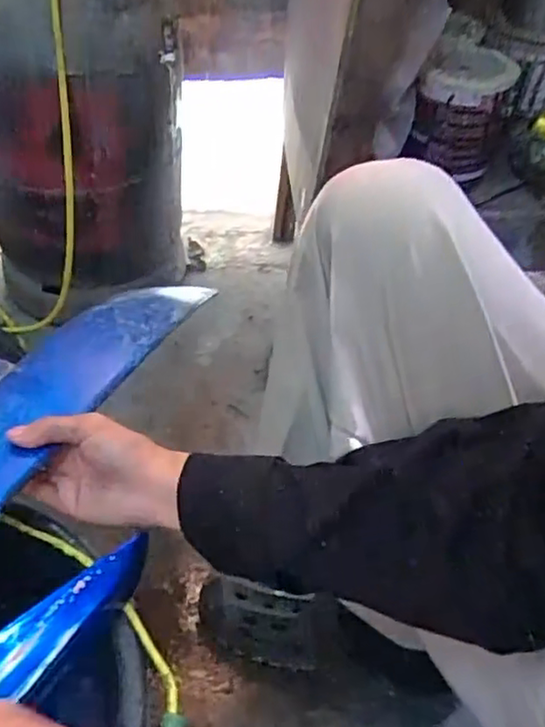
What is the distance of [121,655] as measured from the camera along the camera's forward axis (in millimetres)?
440

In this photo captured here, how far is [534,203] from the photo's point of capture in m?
0.803

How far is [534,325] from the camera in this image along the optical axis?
1.435 feet

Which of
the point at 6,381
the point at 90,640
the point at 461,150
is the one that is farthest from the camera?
the point at 461,150

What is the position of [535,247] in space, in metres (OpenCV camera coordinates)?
(0.309, -0.138, 0.821)

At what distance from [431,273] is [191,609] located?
17.86 inches

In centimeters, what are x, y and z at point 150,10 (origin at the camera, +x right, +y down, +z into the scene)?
(-15.1, -43.1, 79.8)

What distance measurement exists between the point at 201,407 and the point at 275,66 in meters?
0.588

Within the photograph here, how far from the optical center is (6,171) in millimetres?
853

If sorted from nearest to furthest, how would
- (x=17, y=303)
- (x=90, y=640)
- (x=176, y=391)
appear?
(x=90, y=640) < (x=176, y=391) < (x=17, y=303)

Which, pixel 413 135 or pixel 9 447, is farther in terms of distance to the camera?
pixel 413 135

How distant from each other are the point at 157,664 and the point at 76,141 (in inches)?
24.49

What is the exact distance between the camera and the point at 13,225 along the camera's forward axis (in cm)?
92.5

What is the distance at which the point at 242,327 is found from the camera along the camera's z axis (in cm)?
101.1

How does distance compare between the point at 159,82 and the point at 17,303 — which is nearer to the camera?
the point at 159,82

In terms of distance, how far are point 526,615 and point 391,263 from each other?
0.221 metres

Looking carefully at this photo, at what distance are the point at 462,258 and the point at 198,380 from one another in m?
0.546

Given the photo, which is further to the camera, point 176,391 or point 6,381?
point 176,391

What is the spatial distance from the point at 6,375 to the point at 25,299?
1.753 feet

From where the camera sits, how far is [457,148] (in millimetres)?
778

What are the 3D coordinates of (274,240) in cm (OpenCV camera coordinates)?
(-0.1, -22.7, 122.7)

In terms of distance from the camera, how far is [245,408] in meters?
0.910

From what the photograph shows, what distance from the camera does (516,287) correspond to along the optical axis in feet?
1.437
